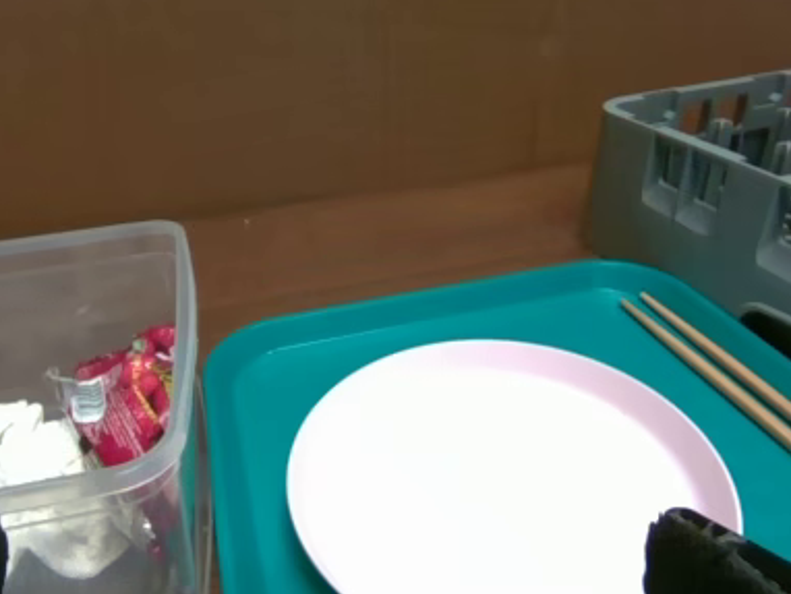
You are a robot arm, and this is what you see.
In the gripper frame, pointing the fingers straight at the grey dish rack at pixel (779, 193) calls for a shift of 23 cm right and 3 cm down.
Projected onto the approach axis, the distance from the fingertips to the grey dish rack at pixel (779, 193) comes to 27 cm.
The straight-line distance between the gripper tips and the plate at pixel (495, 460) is 24 cm.
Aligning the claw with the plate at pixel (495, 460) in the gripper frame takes 8 cm right and 13 cm down.
